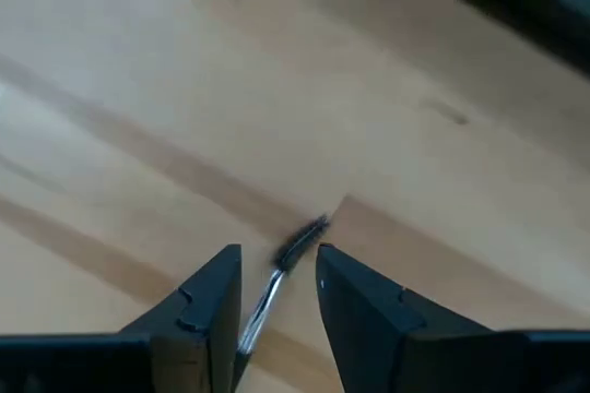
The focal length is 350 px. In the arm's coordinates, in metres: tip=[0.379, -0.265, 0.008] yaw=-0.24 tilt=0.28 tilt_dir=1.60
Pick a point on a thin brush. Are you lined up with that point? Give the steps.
Thin brush: at (297, 246)
Where the gripper would land: (285, 251)
Error right in the image ~ 0.004 m
Error up in the image ~ 0.002 m
Image right, in the arm's axes = (cos(yaw), sin(yaw)) = (cos(-0.24), sin(-0.24)) = (0.971, -0.238)
Image up, in the arm's axes = (-sin(yaw), cos(yaw)) = (0.238, 0.971)
Move = error right * image right + error up * image up = 0.004 * (0.971, -0.238) + 0.002 * (0.238, 0.971) = (0.004, 0.001) m
Goal = tip + move = (0.379, -0.265) + (0.004, 0.001) = (0.383, -0.264) m
Distance to move = sqrt(0.004**2 + 0.001**2) = 0.004 m
Lined up (within 0.02 m)? 0.004 < 0.02, so yes
